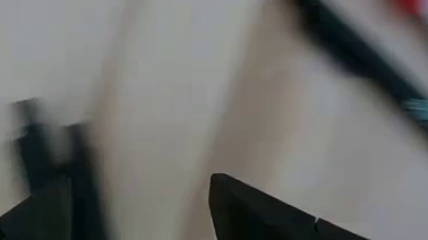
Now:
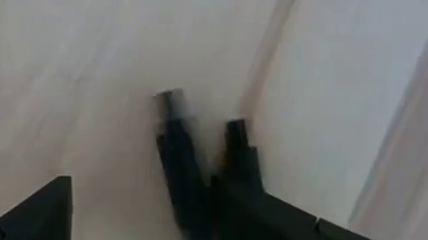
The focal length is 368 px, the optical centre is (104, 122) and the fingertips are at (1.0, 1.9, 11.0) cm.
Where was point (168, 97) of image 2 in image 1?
[27, 106]
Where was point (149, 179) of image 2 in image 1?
[10, 176]
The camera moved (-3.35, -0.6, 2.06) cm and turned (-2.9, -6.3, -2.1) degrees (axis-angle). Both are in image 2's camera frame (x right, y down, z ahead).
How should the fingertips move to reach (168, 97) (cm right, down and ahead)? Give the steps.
Match in image 1: (27, 106)
Lens distortion: small
With the camera's turn undone = (27, 106) rotated by (2.9, 6.3, 2.1) degrees = (69, 86)
Shift in x = 69 - 168 = -99 px
Pixels from centre = 69 - 104 = -35 px
Depth = (focal length · move right - pixels from centre · move ahead) / shift = (368 · (-3.35) - (-35) · 2.06) / (-99) = (-1232.8 - (-72.1)) / (-99) = -1160.7 / (-99) = 11.7 cm
Right of the camera = (x - centre x) · depth / focal length = (168 - 104) · 11.7 / 368 = 2.0 cm
Down from the camera = (y - centre y) · depth / focal length = (97 - 122) · 11.7 / 368 = -0.8 cm
From the fingertips = (right, down, depth) - fingertips = (2.0, -0.8, 11.7) - (1.0, 1.9, 11.0) = (1.0, -2.7, 0.7) cm
If I closed now, would that point be between the fingertips? no
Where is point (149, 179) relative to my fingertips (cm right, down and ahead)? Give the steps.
Match in image 1: (10, 176)
Lens distortion: small
With the camera's turn undone = (10, 176) rotated by (2.9, 6.3, 2.1) degrees = (51, 153)
Shift in x = 51 - 149 = -98 px
Pixels from centre = 51 - 104 = -53 px
Depth = (focal length · move right - pixels from centre · move ahead) / shift = (368 · (-3.35) - (-53) · 2.06) / (-98) = (-1232.8 - (-109.18)) / (-98) = -1123.62 / (-98) = 11.5 cm
Right of the camera = (x - centre x) · depth / focal length = (149 - 104) · 11.5 / 368 = 1.4 cm
Down from the camera = (y - centre y) · depth / focal length = (179 - 122) · 11.5 / 368 = 1.8 cm
From the fingertips = (right, down, depth) - fingertips = (1.4, 1.8, 11.5) - (1.0, 1.9, 11.0) = (0.4, -0.1, 0.5) cm
If I closed now, would that point be between the fingertips? yes
